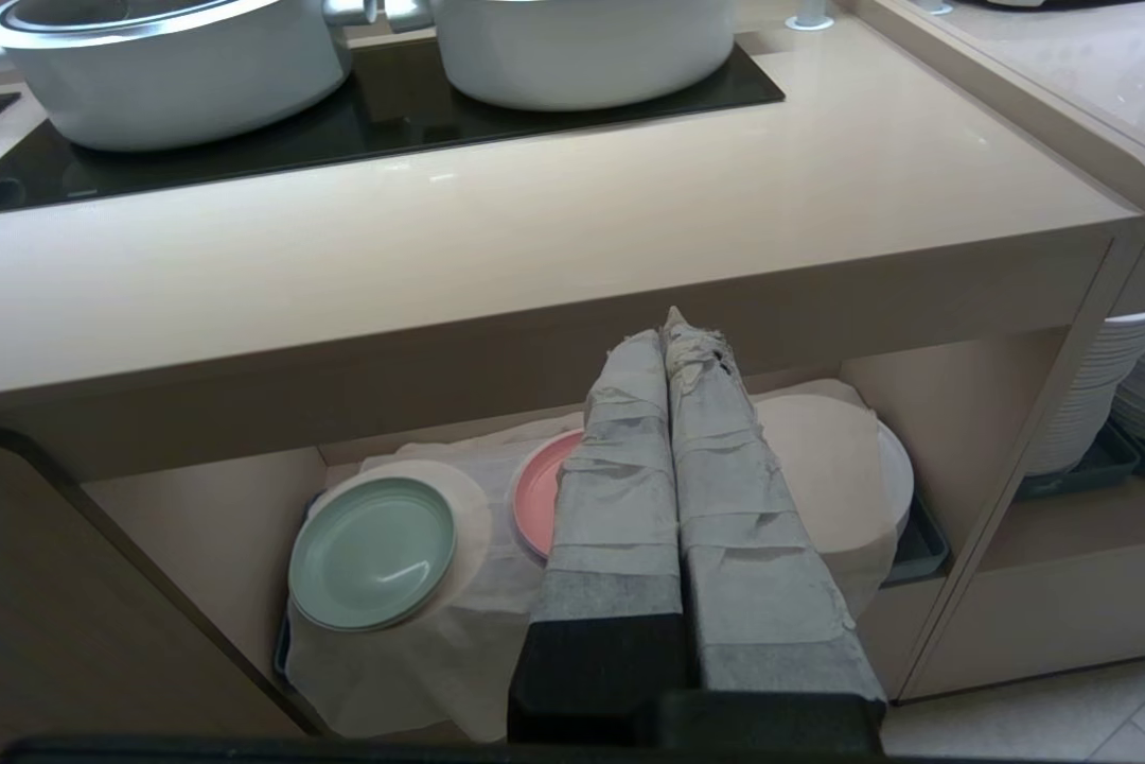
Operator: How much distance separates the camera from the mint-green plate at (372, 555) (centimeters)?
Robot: 78.7cm
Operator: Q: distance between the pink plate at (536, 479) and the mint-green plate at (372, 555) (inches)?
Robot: 8.3in
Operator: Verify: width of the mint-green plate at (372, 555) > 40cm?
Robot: no
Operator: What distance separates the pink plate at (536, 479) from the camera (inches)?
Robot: 33.0in
